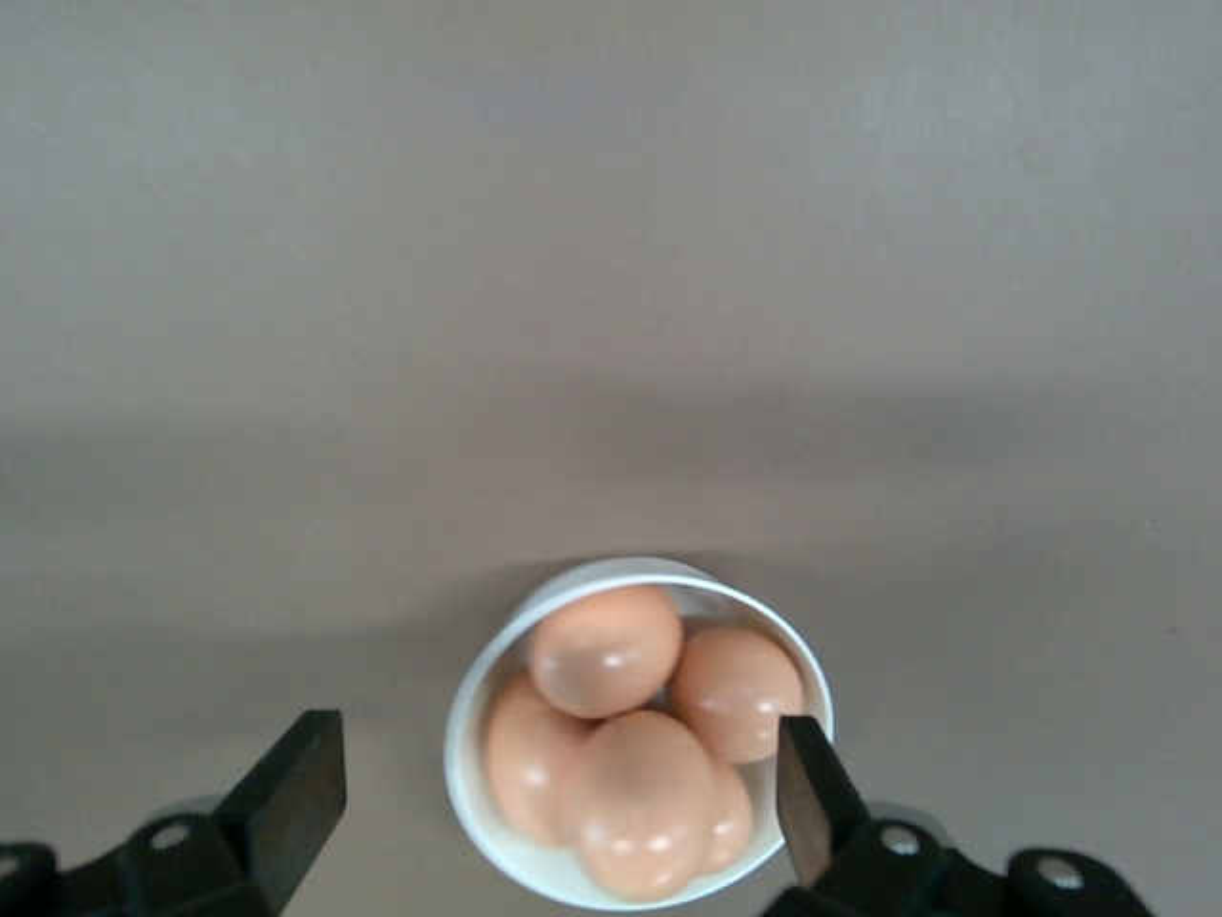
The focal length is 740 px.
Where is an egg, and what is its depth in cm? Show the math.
Position in the image: (604, 654)
Edge pixels: (589, 597), (626, 709)
Size in the image = √((626 - 589)² + (709 - 597)²) = 118 px
Actual size ≈ 3.5 cm
Distance from the camera = focal length · actual size / size in the image = 740 · 3.5 / 118 = 21.9 cm
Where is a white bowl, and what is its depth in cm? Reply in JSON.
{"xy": [554, 874], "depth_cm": 23.9}
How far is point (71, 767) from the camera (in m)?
0.252
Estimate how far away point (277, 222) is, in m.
0.218
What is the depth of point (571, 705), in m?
0.211
